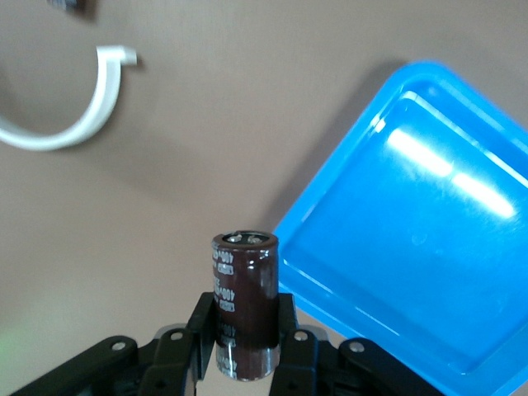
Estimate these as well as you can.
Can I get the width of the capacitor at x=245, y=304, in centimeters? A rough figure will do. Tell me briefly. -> The capacitor at x=245, y=304 is roughly 3 centimeters across.
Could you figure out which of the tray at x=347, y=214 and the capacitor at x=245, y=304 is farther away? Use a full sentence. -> Out of the tray at x=347, y=214 and the capacitor at x=245, y=304, the one further from the camera is the tray.
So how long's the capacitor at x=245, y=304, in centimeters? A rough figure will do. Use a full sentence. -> The physical length of the capacitor at x=245, y=304 comes to roughly 7 centimeters.
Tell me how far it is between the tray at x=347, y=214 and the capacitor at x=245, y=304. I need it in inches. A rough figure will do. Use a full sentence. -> The capacitor at x=245, y=304 lies at a distance from the tray at x=347, y=214 of about 9 inches.
